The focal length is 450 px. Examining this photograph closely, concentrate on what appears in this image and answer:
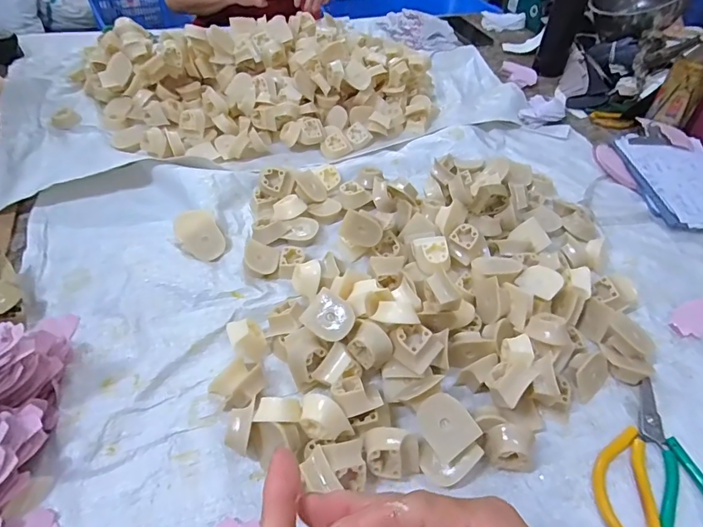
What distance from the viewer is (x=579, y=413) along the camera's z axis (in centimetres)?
44.0

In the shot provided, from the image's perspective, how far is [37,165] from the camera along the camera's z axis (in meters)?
0.65

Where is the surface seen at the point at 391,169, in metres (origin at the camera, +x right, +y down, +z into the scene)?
(0.062, -0.147, 0.692)

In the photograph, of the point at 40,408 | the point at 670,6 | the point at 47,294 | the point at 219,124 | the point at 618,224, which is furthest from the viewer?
the point at 670,6

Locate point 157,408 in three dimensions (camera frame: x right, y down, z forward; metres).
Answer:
(-0.185, 0.138, 0.429)

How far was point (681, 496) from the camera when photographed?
1.286 ft

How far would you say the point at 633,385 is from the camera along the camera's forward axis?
17.90 inches

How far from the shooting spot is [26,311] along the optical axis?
484 mm

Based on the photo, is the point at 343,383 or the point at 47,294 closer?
the point at 343,383

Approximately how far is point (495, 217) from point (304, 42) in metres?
0.46

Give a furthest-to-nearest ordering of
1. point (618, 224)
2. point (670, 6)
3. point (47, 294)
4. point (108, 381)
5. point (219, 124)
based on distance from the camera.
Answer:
point (670, 6) > point (219, 124) > point (618, 224) > point (47, 294) > point (108, 381)

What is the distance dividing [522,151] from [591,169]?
0.367 feet

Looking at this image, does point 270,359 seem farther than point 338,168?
No

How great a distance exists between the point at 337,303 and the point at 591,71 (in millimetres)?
822

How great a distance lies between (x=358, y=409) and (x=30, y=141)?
66.4 centimetres

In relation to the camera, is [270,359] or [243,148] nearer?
[270,359]

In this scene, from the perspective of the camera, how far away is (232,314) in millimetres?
490

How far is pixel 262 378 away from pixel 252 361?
0.02 metres

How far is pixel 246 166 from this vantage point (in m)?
0.68

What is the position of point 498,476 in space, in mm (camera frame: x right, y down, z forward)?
(131, 189, 396)

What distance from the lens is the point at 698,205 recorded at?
0.63m

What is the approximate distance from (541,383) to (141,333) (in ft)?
1.30

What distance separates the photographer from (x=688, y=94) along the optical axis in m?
0.73
